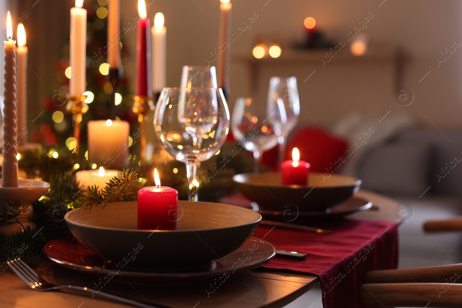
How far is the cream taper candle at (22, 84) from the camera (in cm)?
185.6
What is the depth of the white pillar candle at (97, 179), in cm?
152.6
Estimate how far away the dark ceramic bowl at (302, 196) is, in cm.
164.4
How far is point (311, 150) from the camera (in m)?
4.052
